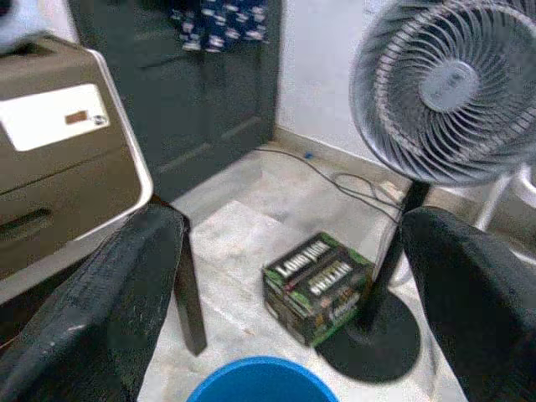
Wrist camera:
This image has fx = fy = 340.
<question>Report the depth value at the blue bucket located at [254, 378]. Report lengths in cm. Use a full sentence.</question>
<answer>The blue bucket located at [254, 378] is at a depth of 59.9 cm.</answer>
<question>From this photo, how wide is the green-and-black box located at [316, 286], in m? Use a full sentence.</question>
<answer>Measured across, the green-and-black box located at [316, 286] comes to 0.268 m.</answer>
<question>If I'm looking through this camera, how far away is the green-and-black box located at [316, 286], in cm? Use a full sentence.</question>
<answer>The green-and-black box located at [316, 286] sits 81.2 cm from the camera.</answer>
